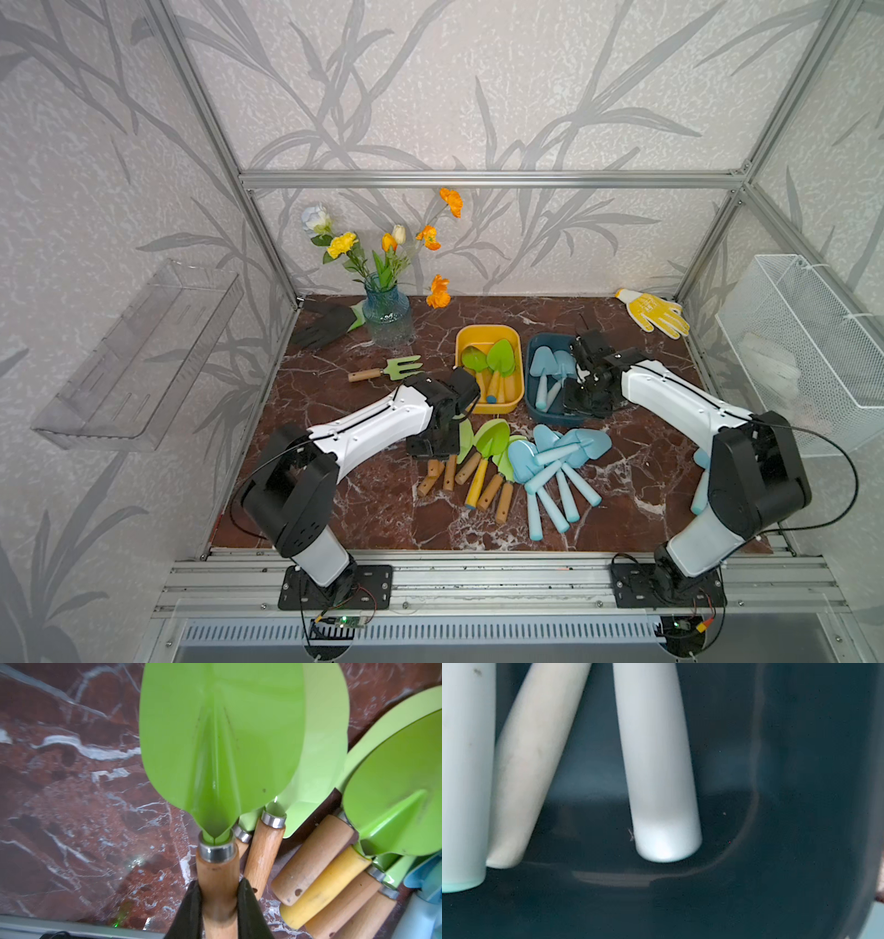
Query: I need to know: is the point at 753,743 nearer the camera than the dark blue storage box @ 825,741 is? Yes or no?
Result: No.
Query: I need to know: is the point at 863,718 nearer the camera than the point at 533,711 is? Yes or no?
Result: Yes.
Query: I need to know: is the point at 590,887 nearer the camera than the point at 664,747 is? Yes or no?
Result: No.
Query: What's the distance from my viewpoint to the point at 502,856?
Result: 13.7 centimetres.
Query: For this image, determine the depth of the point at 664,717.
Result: 12.3 centimetres.
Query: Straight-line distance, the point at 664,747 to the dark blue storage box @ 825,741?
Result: 4.8 centimetres.
